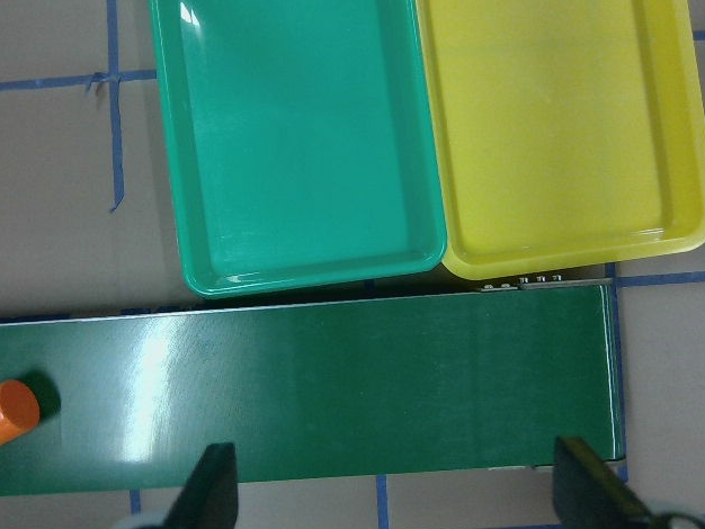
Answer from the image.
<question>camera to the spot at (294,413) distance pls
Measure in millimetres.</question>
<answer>450 millimetres</answer>
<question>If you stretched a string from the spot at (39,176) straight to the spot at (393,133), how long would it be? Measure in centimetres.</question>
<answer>35.6 centimetres</answer>
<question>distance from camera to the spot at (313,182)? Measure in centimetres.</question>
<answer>51.4 centimetres</answer>
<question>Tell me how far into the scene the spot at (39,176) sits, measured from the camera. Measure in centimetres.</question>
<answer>52.4 centimetres</answer>
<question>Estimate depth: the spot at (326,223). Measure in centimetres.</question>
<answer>51.3 centimetres</answer>
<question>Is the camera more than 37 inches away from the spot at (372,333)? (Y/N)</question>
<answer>N</answer>
